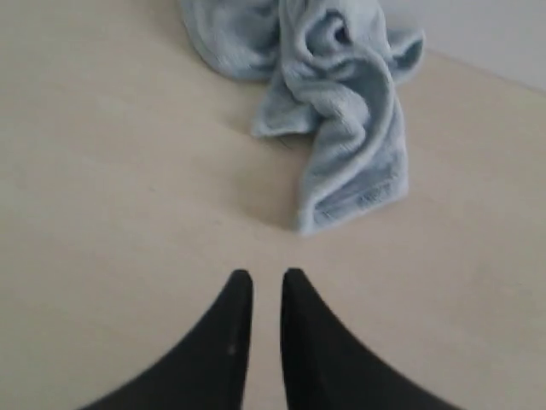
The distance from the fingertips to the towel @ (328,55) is thirty-six centimetres.
